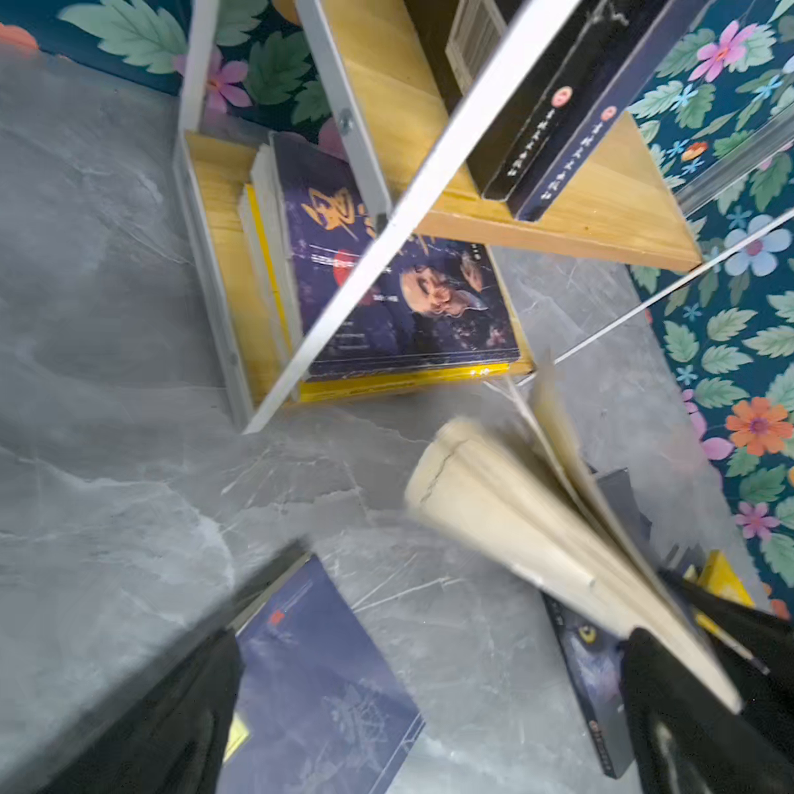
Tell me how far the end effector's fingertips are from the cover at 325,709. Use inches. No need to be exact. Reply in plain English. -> The gap is 8 inches.
